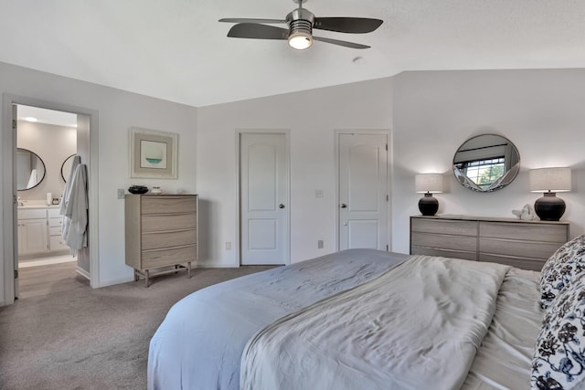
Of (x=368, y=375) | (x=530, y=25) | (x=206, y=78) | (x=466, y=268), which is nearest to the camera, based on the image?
(x=368, y=375)

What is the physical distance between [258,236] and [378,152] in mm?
2047

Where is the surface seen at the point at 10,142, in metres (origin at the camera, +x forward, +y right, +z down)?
(2.79, -2.64, -0.50)

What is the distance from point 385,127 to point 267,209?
1982 mm

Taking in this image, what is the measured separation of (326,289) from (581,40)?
3133 mm

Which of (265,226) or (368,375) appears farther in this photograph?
(265,226)

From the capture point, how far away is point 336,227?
4117 millimetres

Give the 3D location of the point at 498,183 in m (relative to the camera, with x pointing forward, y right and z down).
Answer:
(3.26, 2.26, -0.13)

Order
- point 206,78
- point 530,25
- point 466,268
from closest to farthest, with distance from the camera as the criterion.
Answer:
point 466,268 < point 530,25 < point 206,78

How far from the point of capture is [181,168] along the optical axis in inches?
160

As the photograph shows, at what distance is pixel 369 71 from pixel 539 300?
3280 mm

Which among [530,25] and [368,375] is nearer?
[368,375]

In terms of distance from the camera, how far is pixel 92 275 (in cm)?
328

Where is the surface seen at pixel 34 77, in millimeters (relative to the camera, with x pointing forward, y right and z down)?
(2893, -2506, -1145)

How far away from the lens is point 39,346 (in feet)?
6.61

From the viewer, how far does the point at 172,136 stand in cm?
396

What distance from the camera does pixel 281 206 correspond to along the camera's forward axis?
421cm

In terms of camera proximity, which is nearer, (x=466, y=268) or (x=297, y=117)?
(x=466, y=268)

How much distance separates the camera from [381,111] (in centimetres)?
404

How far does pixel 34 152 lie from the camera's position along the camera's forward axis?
514 centimetres

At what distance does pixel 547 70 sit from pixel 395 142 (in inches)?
65.5

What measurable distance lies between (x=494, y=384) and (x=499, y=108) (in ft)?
11.5

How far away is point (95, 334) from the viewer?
2180mm
